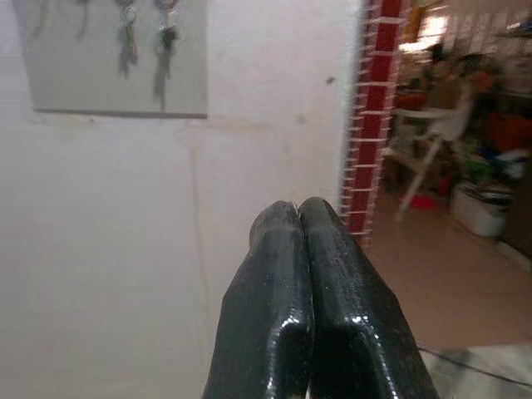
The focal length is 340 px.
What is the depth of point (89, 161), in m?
0.65
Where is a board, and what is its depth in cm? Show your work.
Position in the image: (107, 58)
Edges: (23, 59), (206, 59)
Span in pixels = 206 − 23 = 183 px
Real span ≈ 30.6 cm
Depth = focal length × real span / span in pixels = 340 × 30.6 / 183 = 56.9 cm
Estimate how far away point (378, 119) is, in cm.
72.4
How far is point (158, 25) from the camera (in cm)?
59.6
